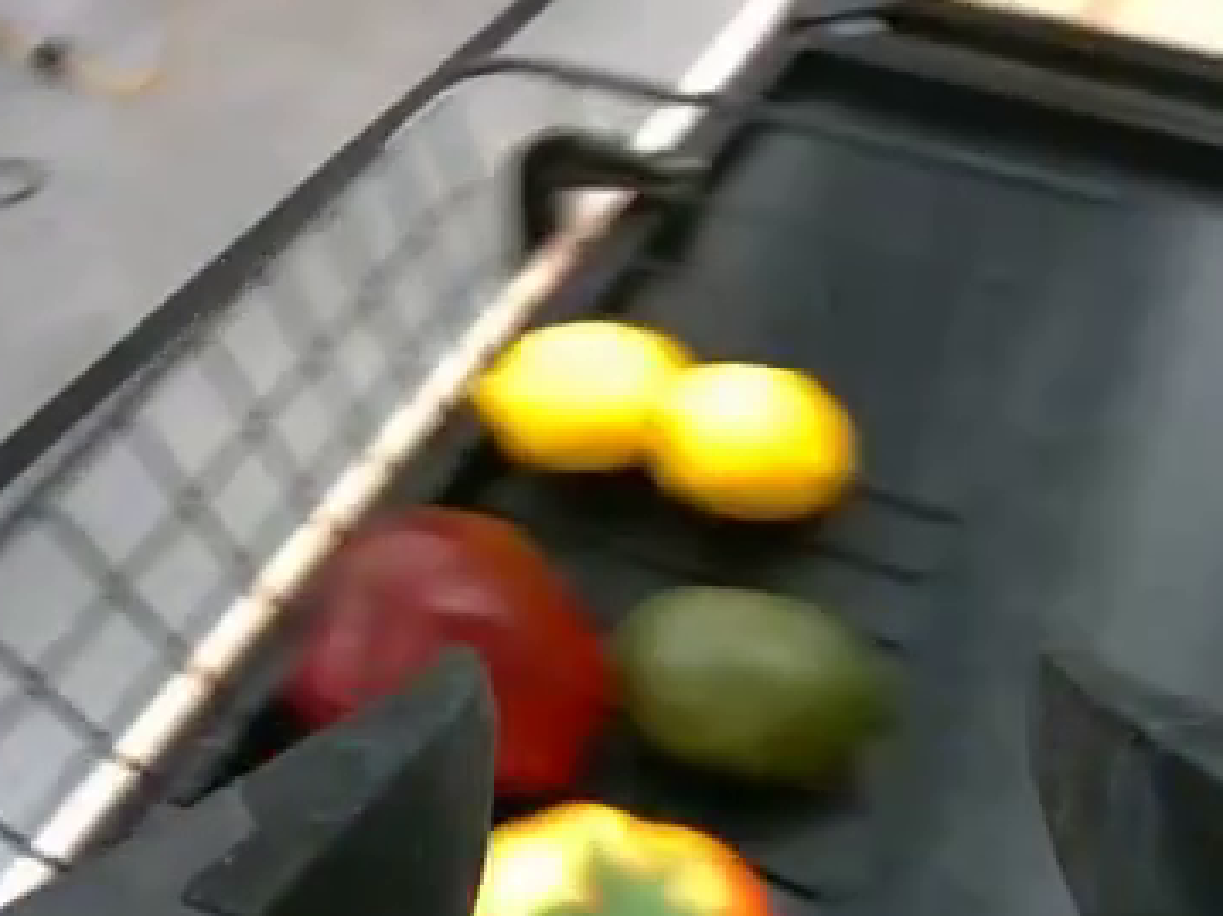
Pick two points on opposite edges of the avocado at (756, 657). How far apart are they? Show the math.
Physical span ≈ 5.1 cm
Opposite edges: (736, 777), (767, 592)
Apparent span = √((767 - 736)² + (777 - 592)²) = 188 px
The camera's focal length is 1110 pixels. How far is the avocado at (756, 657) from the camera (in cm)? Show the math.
Depth = focal length × physical span / apparent span = 1110 × 5.1 / 188 = 30.1 cm
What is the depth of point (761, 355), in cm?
43.2
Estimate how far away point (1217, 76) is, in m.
0.522
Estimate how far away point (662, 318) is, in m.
0.448
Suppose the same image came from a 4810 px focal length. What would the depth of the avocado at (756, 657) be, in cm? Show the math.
Depth = focal length × physical span / apparent span = 4810 × 5.1 / 188 = 130.5 cm
